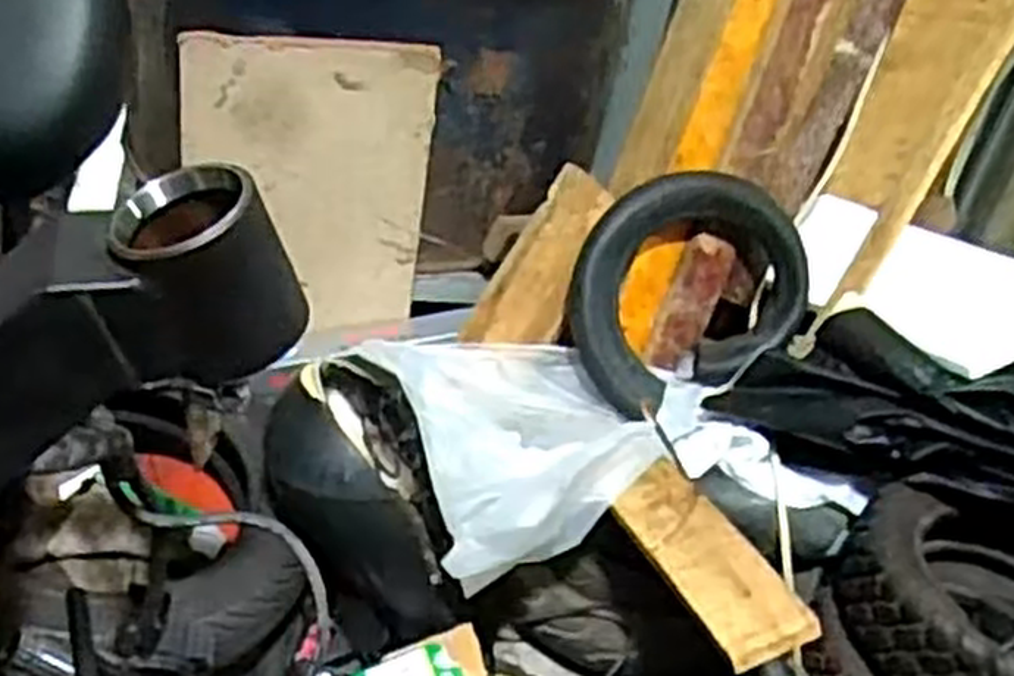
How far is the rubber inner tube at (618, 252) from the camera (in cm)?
106.5
